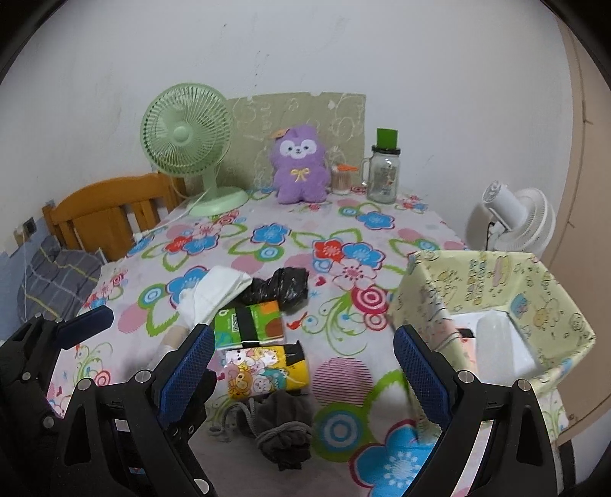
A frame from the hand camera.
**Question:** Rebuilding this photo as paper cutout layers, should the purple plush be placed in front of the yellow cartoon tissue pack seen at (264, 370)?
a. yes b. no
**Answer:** b

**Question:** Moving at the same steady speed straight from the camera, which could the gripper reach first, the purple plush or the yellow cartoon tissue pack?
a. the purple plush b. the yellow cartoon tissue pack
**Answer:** b

